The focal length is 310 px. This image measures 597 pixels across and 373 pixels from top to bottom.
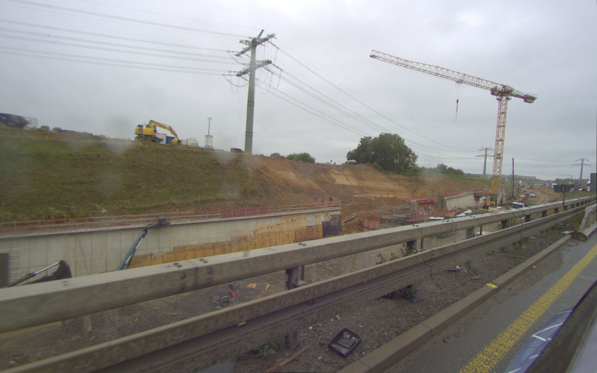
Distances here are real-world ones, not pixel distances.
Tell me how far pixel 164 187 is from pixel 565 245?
43139 mm

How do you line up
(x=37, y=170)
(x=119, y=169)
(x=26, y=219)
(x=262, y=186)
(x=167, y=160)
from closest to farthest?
(x=26, y=219) → (x=37, y=170) → (x=119, y=169) → (x=167, y=160) → (x=262, y=186)

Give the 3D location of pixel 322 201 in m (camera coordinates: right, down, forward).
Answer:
(4.74, 3.09, 52.31)

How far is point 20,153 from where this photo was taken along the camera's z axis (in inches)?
1468

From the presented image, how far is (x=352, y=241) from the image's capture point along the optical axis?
4931 centimetres

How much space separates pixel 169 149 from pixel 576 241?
5190 cm

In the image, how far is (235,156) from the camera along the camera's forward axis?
58377 mm

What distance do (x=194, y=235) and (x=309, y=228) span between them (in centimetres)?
1915

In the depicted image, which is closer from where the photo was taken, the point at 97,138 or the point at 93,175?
the point at 93,175

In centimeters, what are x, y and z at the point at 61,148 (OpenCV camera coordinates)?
(-3096, -447, 4107)

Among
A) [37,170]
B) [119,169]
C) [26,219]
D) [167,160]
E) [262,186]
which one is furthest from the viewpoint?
[262,186]

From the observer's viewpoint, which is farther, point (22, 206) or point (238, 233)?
point (238, 233)

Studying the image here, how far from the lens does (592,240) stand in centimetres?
838

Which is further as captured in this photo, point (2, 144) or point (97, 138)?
point (97, 138)

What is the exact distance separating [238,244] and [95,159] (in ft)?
73.1

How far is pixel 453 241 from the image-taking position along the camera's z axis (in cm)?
2208

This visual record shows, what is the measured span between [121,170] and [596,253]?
4682cm

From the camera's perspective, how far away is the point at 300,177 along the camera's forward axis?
7741cm

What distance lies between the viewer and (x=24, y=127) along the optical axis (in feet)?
176

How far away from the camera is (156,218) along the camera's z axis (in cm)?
3526

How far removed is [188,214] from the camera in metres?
37.6

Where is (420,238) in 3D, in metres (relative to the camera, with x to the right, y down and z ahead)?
(21.41, 9.12, 52.42)

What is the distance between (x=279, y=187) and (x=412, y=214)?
3063 cm
